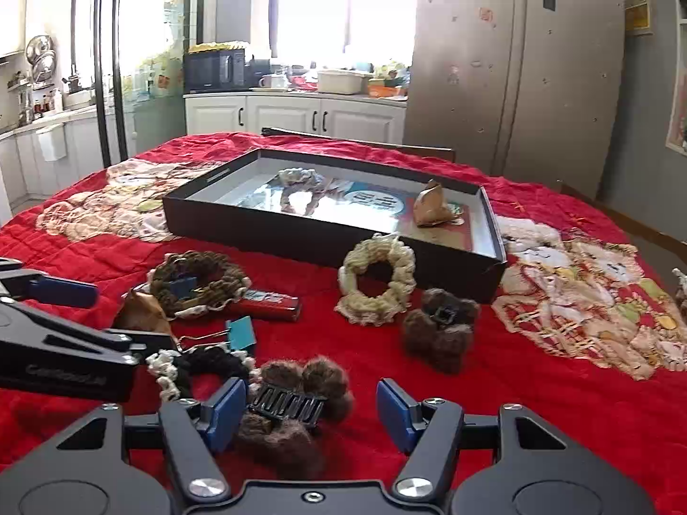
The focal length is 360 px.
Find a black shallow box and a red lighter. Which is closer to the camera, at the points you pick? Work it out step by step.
Black shallow box: at (314, 235), depth ≈ 29.0 cm
Red lighter: at (270, 300), depth ≈ 24.9 cm
Depths: 24.9 < 29.0
Answer: red lighter
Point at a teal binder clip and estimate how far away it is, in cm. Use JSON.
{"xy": [241, 332], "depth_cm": 22.2}
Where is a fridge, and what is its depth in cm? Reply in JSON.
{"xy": [519, 85], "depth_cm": 102.9}
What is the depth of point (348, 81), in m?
1.677
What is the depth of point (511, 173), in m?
1.244
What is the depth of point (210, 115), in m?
1.910
